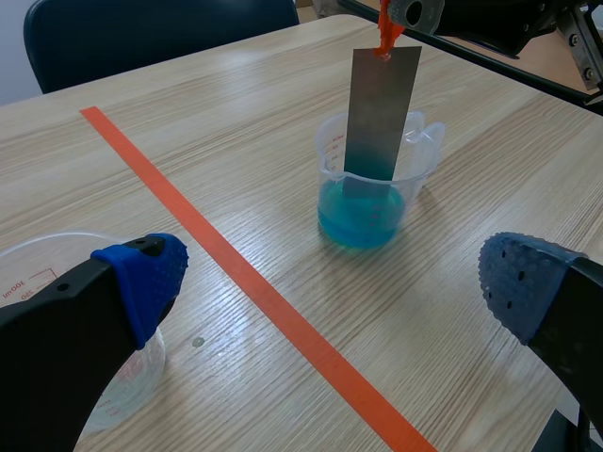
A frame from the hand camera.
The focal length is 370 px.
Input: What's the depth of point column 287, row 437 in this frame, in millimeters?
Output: ~223 millimeters
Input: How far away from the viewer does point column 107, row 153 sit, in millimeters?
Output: ~390 millimeters
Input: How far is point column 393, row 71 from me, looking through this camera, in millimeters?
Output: ~229 millimeters
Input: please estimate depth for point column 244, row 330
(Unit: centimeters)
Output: ~26.7 centimeters
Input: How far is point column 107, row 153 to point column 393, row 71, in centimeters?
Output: ~31.0 centimeters
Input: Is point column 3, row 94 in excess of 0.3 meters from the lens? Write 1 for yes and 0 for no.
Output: 1
